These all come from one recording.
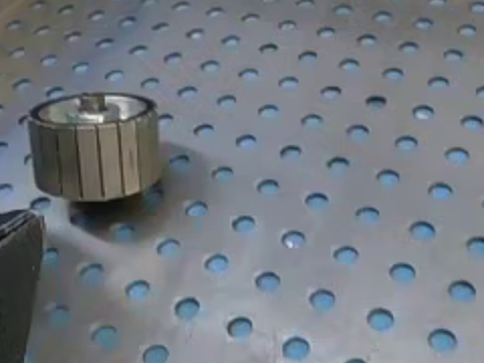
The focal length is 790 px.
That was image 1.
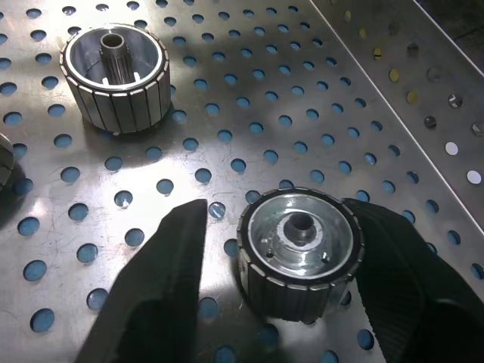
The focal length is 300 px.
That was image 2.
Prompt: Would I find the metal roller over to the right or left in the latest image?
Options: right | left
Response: left

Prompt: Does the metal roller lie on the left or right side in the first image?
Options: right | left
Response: left

